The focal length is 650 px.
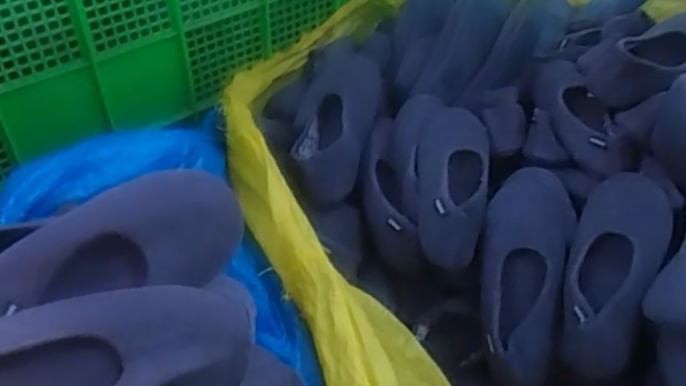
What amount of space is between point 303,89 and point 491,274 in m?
0.558

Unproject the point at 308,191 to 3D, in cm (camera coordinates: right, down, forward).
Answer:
(-5.0, -0.2, 93.7)

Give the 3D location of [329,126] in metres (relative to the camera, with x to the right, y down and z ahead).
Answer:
(-0.020, -0.101, 0.978)

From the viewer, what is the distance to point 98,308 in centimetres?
47.5

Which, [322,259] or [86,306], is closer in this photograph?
[86,306]

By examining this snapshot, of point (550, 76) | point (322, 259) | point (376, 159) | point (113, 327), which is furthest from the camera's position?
point (550, 76)

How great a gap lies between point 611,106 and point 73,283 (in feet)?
2.496

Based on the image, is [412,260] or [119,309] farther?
[412,260]

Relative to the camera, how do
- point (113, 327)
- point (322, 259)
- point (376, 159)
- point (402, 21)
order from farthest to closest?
point (402, 21), point (376, 159), point (322, 259), point (113, 327)

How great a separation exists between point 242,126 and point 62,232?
0.416m

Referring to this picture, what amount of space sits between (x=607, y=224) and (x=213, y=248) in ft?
1.743

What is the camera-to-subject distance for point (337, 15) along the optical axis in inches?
47.83

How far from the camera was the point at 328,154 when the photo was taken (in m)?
0.889

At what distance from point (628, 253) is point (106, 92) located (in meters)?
0.781

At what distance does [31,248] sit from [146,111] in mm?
595

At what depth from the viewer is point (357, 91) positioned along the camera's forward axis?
1076mm

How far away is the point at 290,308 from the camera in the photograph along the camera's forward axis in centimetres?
74.1

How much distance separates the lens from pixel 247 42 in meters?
1.145

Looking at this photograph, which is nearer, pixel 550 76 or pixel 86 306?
pixel 86 306

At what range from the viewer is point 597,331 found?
739 millimetres

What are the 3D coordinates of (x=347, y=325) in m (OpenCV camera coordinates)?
(0.004, 0.141, 0.688)

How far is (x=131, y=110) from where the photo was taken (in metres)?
1.059

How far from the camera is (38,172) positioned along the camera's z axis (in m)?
0.790
